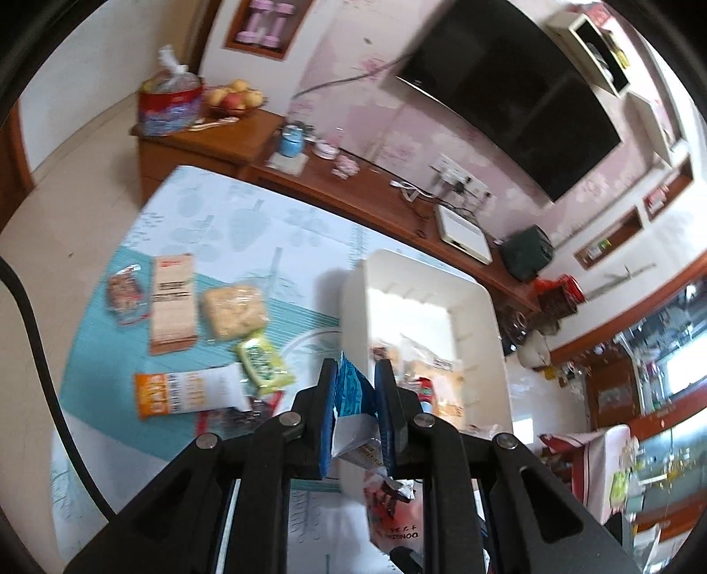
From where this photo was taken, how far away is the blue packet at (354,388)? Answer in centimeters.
About 11.4 cm.

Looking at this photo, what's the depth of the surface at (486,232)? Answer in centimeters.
About 149.4 cm.

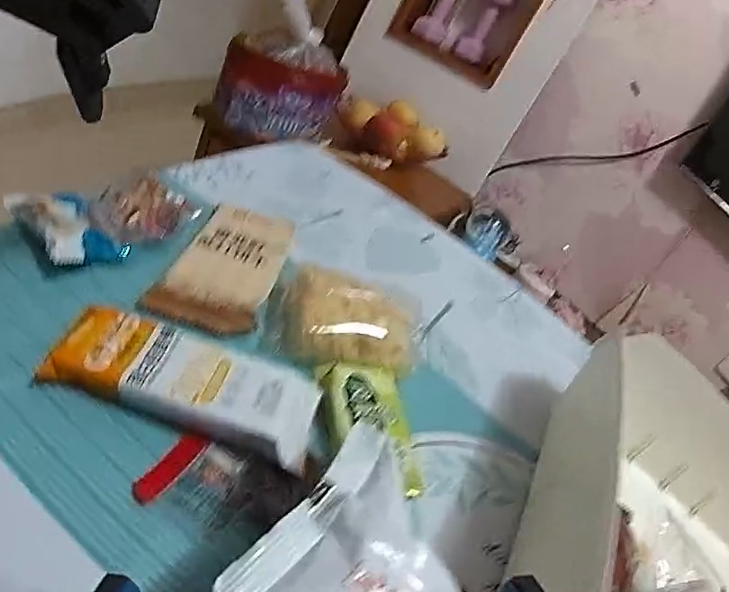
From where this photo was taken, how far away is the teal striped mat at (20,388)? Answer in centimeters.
About 20.7 cm.

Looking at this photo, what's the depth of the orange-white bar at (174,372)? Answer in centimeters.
About 22.3 cm.

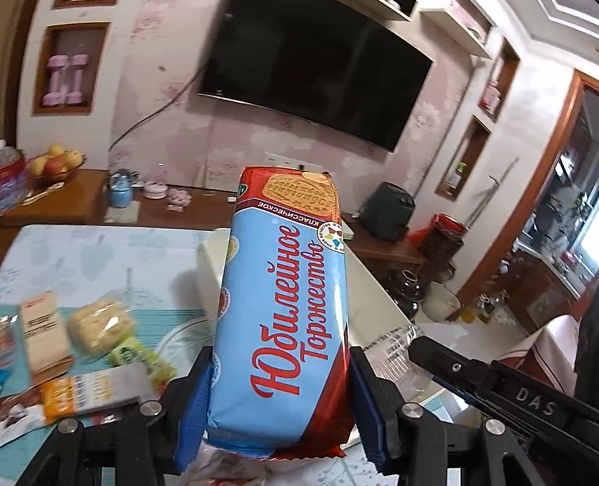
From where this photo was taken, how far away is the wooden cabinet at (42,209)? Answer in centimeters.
About 65.3 cm.

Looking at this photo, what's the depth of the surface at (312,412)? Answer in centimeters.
About 9.2 cm.

